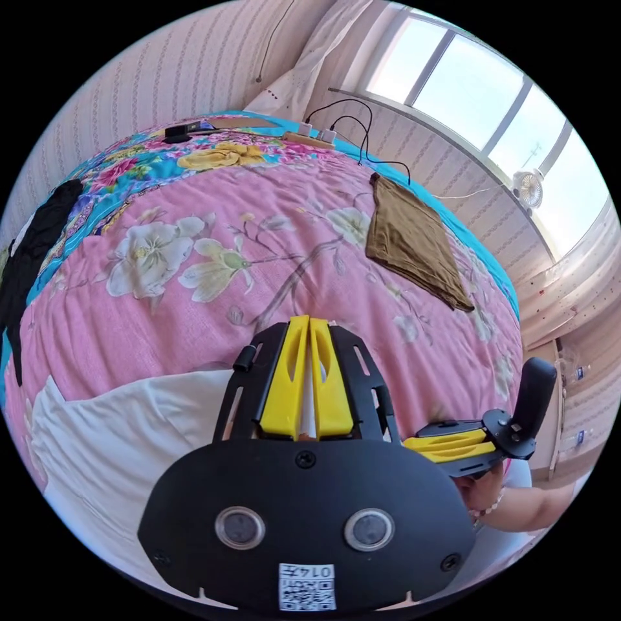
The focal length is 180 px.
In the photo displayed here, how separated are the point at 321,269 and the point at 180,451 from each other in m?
0.19

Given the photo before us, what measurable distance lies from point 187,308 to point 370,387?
5.22 inches

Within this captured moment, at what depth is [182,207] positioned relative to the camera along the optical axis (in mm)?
160

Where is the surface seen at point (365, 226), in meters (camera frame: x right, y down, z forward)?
(0.076, -0.129, 0.236)

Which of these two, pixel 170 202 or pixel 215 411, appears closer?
pixel 215 411

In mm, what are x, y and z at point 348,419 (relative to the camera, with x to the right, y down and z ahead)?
(14, 39, 62)

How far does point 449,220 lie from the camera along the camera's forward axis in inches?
16.89

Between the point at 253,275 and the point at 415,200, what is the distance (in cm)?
43.1

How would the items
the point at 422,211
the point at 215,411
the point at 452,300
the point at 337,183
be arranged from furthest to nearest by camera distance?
the point at 422,211 → the point at 337,183 → the point at 452,300 → the point at 215,411

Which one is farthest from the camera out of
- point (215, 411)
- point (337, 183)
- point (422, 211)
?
point (422, 211)

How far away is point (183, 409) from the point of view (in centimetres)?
9.6

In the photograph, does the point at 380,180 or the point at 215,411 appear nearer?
the point at 215,411

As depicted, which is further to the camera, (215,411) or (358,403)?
(215,411)

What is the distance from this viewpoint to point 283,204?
0.683 feet

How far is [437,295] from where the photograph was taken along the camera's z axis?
233 mm

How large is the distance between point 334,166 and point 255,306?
0.42 meters

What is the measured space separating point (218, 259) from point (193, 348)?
0.259ft

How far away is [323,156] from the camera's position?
381 millimetres

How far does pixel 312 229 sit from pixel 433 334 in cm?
18.7

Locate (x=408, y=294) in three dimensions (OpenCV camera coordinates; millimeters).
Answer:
(120, -28, 207)

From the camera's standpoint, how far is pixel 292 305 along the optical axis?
0.491ft

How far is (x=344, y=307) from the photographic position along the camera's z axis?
0.16 meters

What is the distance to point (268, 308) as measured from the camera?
0.14 m
